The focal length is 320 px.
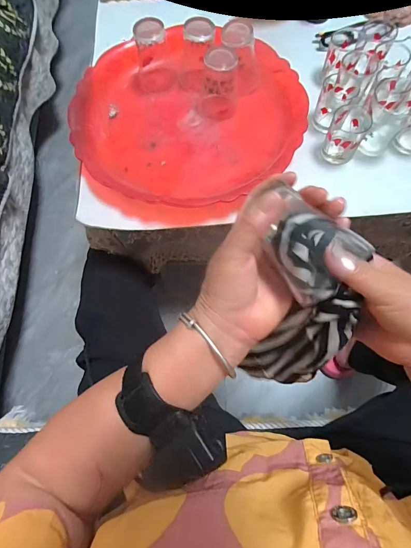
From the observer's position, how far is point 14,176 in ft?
2.73

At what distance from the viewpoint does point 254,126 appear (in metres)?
0.50

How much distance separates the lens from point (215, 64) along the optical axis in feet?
1.50

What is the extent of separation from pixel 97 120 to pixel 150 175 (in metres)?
0.14

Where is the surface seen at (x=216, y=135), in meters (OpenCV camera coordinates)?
(0.017, -0.215, 0.500)

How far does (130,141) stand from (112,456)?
1.420ft

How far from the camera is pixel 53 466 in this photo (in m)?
0.24

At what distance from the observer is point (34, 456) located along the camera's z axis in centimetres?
25.4

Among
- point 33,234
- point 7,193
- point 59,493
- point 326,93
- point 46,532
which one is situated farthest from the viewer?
point 33,234

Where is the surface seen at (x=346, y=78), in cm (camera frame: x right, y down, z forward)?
(22.7, -31.6, 51.7)

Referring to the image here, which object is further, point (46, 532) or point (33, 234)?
point (33, 234)

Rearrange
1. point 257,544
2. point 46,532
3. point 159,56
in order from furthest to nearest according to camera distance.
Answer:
point 159,56
point 46,532
point 257,544

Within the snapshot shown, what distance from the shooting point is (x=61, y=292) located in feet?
3.15

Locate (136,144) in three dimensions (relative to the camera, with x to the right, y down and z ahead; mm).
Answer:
(-107, -203, 500)

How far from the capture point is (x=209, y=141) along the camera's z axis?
1.632 ft

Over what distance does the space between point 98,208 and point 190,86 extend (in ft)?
0.88

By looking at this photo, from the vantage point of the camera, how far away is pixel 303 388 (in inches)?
33.70

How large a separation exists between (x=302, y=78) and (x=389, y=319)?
1.604ft

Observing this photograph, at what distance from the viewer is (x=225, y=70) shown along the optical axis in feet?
1.51

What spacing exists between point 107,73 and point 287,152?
34.7cm

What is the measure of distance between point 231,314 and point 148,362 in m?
0.08

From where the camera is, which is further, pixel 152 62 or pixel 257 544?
pixel 152 62

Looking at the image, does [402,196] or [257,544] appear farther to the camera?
[402,196]
